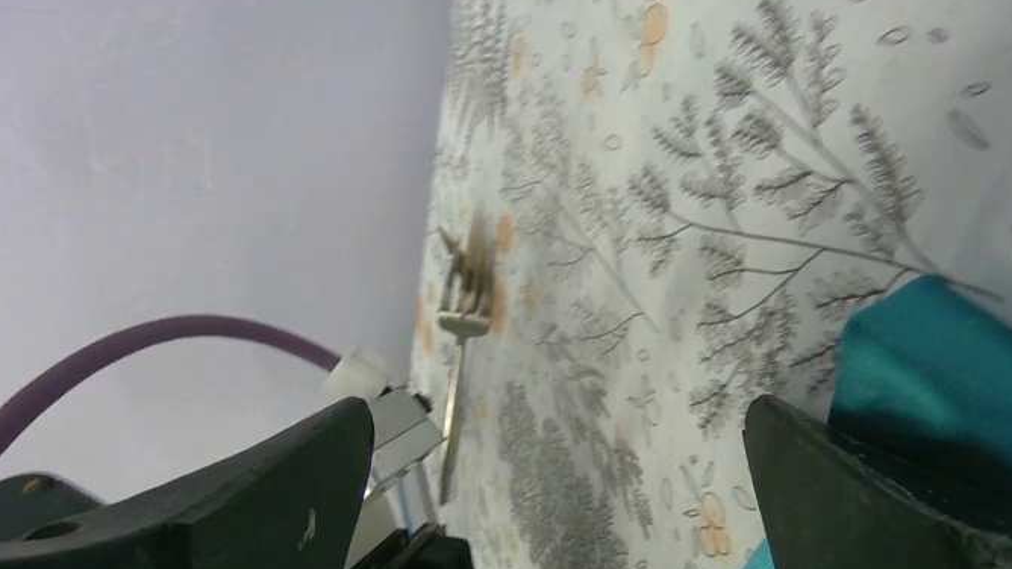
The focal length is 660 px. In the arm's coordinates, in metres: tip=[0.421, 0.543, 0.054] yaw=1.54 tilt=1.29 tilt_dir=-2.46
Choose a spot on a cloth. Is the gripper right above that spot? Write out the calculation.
Cloth: at (755, 135)
Where the gripper would land: (722, 394)
Gap right in the image: about 0.012 m
Gap up in the image: about 0.062 m
Image right, in the arm's axes = (cos(yaw), sin(yaw)) = (cos(1.54), sin(1.54)) = (0.031, 1.000)
Image up, in the arm's axes = (-sin(yaw), cos(yaw)) = (-1.000, 0.031)
Move = gap right * image right + gap up * image up = 0.012 * (0.031, 1.000) + 0.062 * (-1.000, 0.031) = (-0.062, 0.014) m
Goal = tip + move = (0.421, 0.543) + (-0.062, 0.014) = (0.359, 0.557) m
Distance to move = sqrt((-0.062)^2 + 0.014^2) = 0.064 m
Lined up (within 0.02 m)? 0.064 >= 0.02, so no
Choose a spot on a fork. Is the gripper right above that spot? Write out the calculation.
Fork: at (468, 279)
Where the gripper would land: (722, 394)
Gap right in the image: about -0.212 m
Gap up in the image: about 0.032 m
Image right, in the arm's axes = (cos(yaw), sin(yaw)) = (cos(1.54), sin(1.54)) = (0.031, 1.000)
Image up, in the arm's axes = (-sin(yaw), cos(yaw)) = (-1.000, 0.031)
Move = gap right * image right + gap up * image up = -0.212 * (0.031, 1.000) + 0.032 * (-1.000, 0.031) = (-0.039, -0.211) m
Goal = tip + move = (0.421, 0.543) + (-0.039, -0.211) = (0.382, 0.332) m
Distance to move = sqrt((-0.039)^2 + (-0.211)^2) = 0.215 m
Lined up (within 0.02 m)? 0.215 >= 0.02, so no
